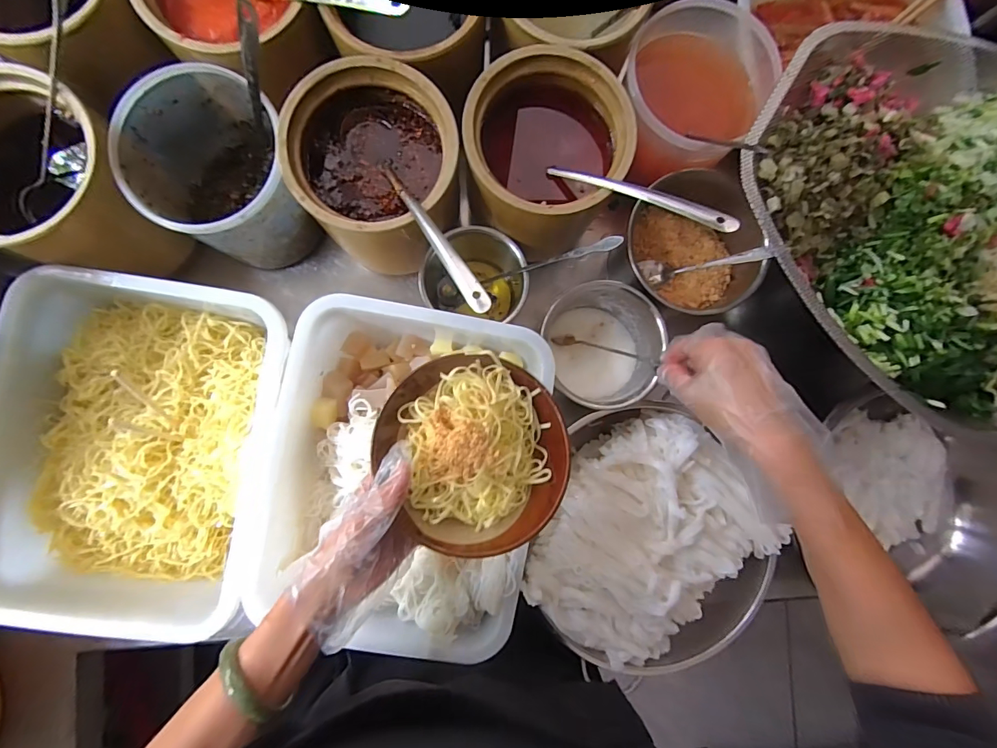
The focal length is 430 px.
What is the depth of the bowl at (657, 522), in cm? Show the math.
Endpoints: (652, 402), (652, 674)
Actual size ≈ 30.3 cm
Apparent size = 674 − 402 = 272 px
Depth = focal length × actual size ÷ apparent size = 430 × 30.3 ÷ 272 = 47.9 cm
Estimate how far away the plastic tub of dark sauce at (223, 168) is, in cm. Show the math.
Endpoints: (127, 91), (315, 249)
Actual size ≈ 26.1 cm
Apparent size = √((315 − 127)² + (249 − 91)²) = 246 px
Depth = focal length × actual size ÷ apparent size = 430 × 26.1 ÷ 246 = 45.6 cm
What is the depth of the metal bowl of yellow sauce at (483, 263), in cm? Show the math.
Endpoints: (417, 278), (529, 278)
Actual size ≈ 13.2 cm
Apparent size = 529 − 417 = 112 px
Depth = focal length × actual size ÷ apparent size = 430 × 13.2 ÷ 112 = 50.7 cm
